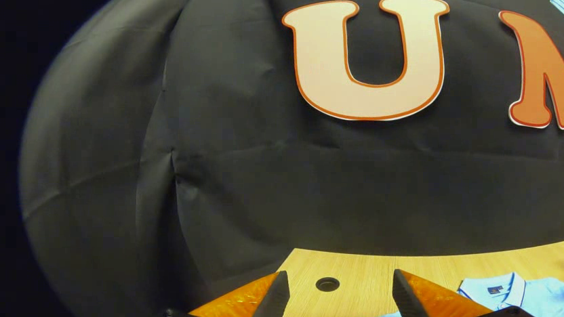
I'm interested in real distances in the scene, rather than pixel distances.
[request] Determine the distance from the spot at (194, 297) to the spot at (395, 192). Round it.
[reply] 65 centimeters
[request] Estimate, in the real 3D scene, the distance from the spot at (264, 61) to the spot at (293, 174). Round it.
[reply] 32 centimeters
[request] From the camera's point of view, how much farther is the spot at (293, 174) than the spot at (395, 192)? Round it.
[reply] 11 centimeters
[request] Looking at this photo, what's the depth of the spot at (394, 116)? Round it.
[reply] 37 centimeters
